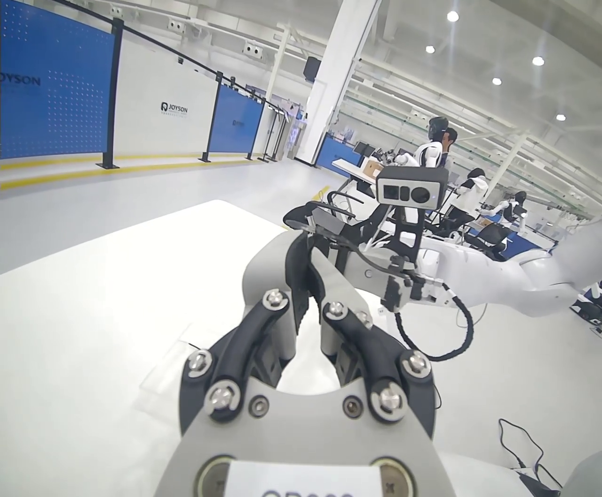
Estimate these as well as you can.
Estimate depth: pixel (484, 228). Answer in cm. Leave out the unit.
312.1
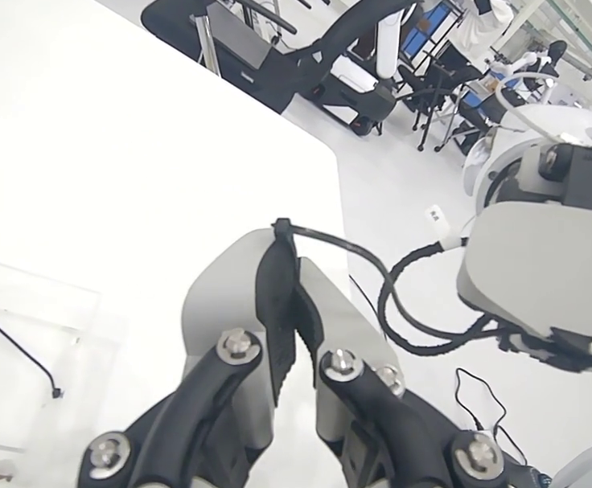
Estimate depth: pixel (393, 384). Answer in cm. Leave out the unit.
8.4
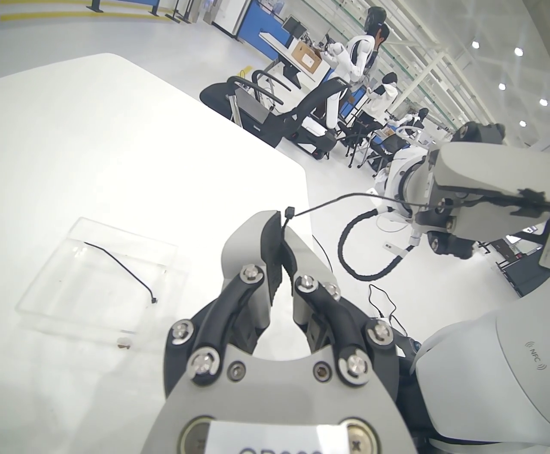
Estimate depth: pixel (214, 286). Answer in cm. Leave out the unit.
25.6
